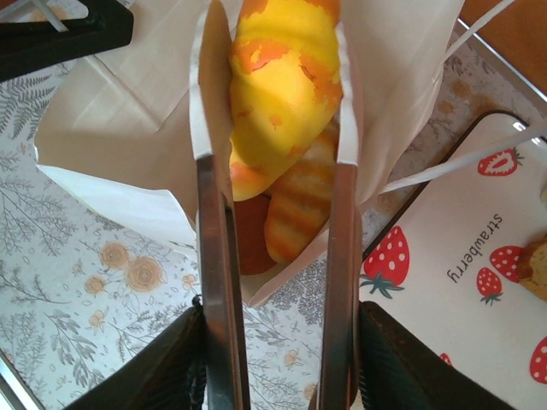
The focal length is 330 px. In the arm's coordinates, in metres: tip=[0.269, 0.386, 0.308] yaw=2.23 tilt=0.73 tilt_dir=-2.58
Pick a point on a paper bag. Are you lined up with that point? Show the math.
Paper bag: at (135, 143)
Going straight down, the gripper lands at: (258, 302)
Offset right in the image ≈ -0.072 m
Offset up in the image ≈ 0.089 m
Image right, in the arm's axes = (cos(yaw), sin(yaw)) = (cos(2.23), sin(2.23)) = (-0.612, 0.790)
Image up, in the arm's axes = (-sin(yaw), cos(yaw)) = (-0.790, -0.612)
Move = offset right · image right + offset up · image up = -0.072 · (-0.612, 0.790) + 0.089 · (-0.790, -0.612) = (-0.026, -0.111) m
Target = tip + move = (0.269, 0.386) + (-0.026, -0.111) = (0.243, 0.275) m
Distance to move = √((-0.026)² + (-0.111)²) = 0.114 m
Lined up (within 0.02 m)? 0.114 ≥ 0.02, so no
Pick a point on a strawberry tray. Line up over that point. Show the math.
Strawberry tray: at (439, 266)
Going straight down, the gripper lands at: (258, 302)
Offset right in the image ≈ 0.220 m
Offset up in the image ≈ 0.037 m
Image right, in the arm's axes = (cos(yaw), sin(yaw)) = (cos(2.23), sin(2.23)) = (-0.612, 0.790)
Image up, in the arm's axes = (-sin(yaw), cos(yaw)) = (-0.790, -0.612)
Move = offset right · image right + offset up · image up = 0.220 · (-0.612, 0.790) + 0.037 · (-0.790, -0.612) = (-0.164, 0.151) m
Target = tip + move = (0.269, 0.386) + (-0.164, 0.151) = (0.105, 0.537) m
Distance to move = √((-0.164)² + 0.151²) = 0.223 m
Already lined up (within 0.02 m)? 0.223 ≥ 0.02, so no
